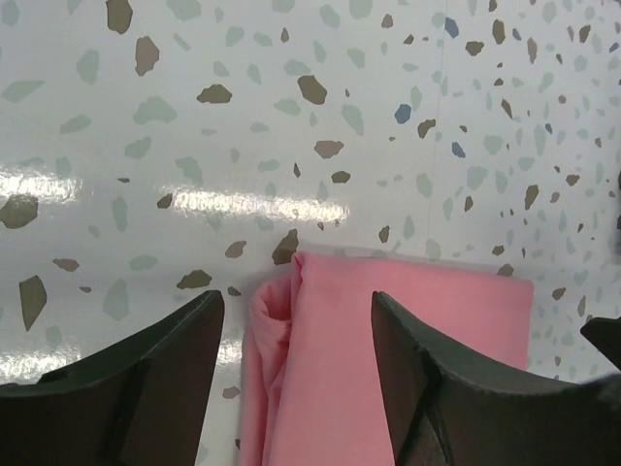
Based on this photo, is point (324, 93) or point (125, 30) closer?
point (125, 30)

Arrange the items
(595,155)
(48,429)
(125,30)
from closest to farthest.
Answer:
(48,429) < (125,30) < (595,155)

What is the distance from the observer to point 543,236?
13.32 inches

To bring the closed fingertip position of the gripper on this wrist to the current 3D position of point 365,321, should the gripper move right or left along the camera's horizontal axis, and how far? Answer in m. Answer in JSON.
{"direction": "right", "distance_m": 0.039}

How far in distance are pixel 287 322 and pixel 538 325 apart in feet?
0.84

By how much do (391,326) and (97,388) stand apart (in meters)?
0.07

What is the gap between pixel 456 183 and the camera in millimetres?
293

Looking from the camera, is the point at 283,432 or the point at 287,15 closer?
the point at 283,432

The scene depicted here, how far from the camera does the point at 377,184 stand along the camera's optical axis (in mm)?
264

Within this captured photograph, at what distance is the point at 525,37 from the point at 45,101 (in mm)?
350

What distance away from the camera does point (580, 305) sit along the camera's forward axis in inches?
14.44

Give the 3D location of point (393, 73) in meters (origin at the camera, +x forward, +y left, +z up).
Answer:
(0.264, -0.054, 0.114)

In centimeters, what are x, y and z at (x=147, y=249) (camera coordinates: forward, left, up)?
(20.6, 9.3, -0.8)

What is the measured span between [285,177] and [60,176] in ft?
0.39

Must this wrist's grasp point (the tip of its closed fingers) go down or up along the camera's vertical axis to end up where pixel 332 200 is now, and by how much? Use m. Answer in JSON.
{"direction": "up", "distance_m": 0.048}

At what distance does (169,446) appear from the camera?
0.09 metres

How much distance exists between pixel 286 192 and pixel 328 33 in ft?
0.35

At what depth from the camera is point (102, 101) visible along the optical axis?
0.19 m

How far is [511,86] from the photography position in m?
0.31

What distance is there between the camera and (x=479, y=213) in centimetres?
30.5

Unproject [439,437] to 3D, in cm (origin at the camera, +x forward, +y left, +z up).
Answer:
(7.1, -2.3, -3.8)

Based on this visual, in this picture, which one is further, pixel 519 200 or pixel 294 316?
pixel 519 200

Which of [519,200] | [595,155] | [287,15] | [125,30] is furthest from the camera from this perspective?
[595,155]

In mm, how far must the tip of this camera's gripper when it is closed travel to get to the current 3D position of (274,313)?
76

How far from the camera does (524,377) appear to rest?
0.229 feet

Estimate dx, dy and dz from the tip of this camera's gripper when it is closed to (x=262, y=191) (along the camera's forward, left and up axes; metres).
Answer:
(0.083, 0.025, 0.051)

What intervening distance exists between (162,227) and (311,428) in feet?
0.47
